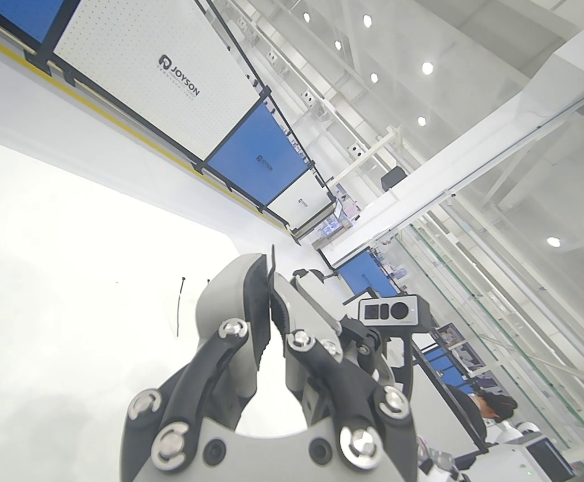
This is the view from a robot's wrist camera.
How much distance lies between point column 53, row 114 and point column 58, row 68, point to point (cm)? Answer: ~44.4 cm
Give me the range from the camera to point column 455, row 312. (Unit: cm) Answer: ~471.0 cm
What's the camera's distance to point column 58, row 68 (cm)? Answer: ~141.8 cm
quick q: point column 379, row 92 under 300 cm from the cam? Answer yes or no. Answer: no
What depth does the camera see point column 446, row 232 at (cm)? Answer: ~473.5 cm
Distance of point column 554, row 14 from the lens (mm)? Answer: ~2792 mm
